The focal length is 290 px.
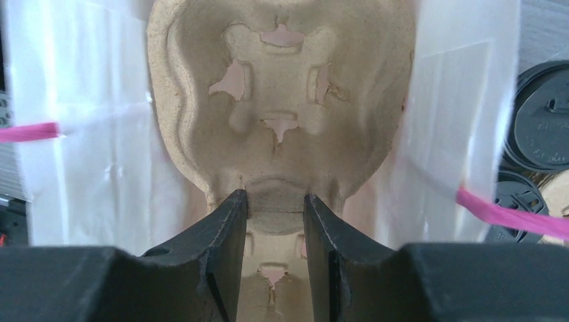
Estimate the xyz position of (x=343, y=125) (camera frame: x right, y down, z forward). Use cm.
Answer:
(2.9, -1.8, 13.3)

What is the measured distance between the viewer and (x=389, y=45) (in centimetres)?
10.3

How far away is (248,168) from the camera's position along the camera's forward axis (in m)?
0.14

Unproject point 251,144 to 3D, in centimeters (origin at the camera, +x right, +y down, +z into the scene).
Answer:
(-1.4, -1.0, 14.5)

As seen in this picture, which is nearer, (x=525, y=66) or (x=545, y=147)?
(x=545, y=147)

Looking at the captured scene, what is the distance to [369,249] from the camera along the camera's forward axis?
0.254 feet

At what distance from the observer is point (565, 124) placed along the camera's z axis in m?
0.22

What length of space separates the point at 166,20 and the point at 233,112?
49 millimetres

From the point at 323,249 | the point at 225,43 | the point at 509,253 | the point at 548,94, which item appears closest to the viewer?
the point at 509,253

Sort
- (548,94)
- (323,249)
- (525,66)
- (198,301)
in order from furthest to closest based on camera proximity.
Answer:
(525,66) → (548,94) → (323,249) → (198,301)

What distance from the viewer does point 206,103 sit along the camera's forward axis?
0.13m

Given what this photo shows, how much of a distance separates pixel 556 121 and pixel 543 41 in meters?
0.14

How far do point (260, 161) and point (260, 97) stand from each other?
0.102 ft

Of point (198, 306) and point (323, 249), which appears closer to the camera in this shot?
point (198, 306)

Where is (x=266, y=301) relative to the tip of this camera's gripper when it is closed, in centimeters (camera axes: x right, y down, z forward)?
(-0.5, 5.7, 0.9)

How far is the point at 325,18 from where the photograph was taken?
11.9 centimetres

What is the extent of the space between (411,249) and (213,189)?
11.1 cm

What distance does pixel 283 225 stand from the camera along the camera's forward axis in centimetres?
14.7

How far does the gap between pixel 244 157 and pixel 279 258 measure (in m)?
0.06

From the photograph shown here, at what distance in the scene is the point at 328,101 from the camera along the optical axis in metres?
0.14

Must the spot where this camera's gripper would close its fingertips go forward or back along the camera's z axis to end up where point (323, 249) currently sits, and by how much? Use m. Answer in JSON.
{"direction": "back", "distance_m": 0.065}

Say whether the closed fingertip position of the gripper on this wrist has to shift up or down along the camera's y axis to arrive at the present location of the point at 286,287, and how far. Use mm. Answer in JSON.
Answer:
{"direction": "down", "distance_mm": 50}

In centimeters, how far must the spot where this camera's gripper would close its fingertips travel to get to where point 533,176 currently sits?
27.5

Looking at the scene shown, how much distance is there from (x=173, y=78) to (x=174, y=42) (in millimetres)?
13

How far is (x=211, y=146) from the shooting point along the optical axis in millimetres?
135

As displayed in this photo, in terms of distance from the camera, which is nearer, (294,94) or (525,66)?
(294,94)

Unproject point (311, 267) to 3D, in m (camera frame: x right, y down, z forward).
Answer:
(0.012, 0.042, 0.117)
